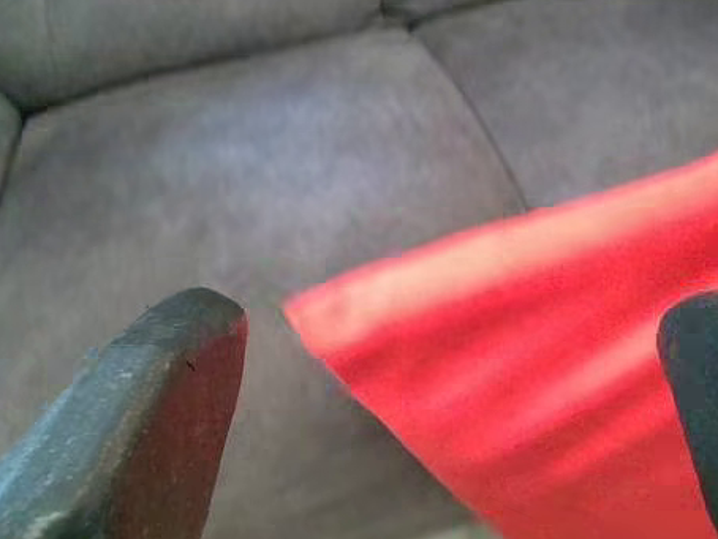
- What is the true 3D distance from the spot at 253,500 to the spot at 277,286?
Options: 33.6 centimeters | 72.5 centimeters | 15.6 centimeters
- 15.6 centimeters
- Give the 3D distance separating the spot at 597,78 and the spot at 600,176.
Options: 4.8 centimeters | 6.7 centimeters | 9.5 centimeters | 13.4 centimeters
- 13.4 centimeters
- which is nearer, the spot at 277,286 or the spot at 585,84
Options: the spot at 277,286 | the spot at 585,84
- the spot at 277,286
- Camera distance of the spot at 597,78?
Options: 61.1 centimeters | 158.7 centimeters | 98.5 centimeters | 37.9 centimeters
- 61.1 centimeters
- Estimate the camera's range to the spot at 81,234.
Options: 34.8 centimeters | 55.9 centimeters
- 55.9 centimeters
